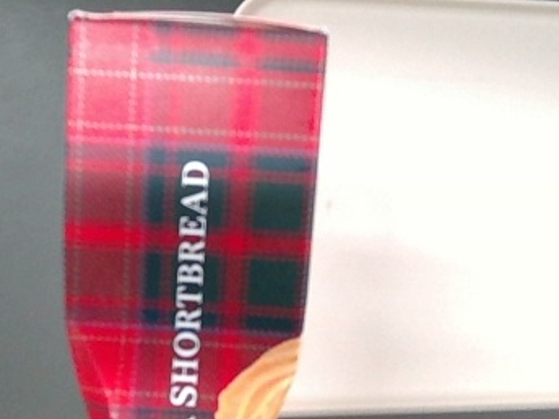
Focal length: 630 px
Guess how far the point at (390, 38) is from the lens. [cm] I'd estimate 39.2cm.
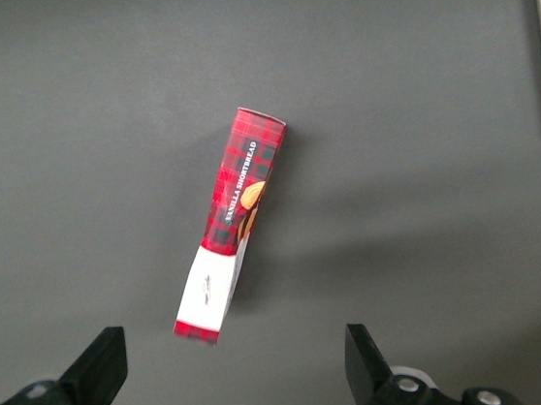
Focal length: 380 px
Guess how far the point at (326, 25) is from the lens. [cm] I'd estimate 37.7cm.
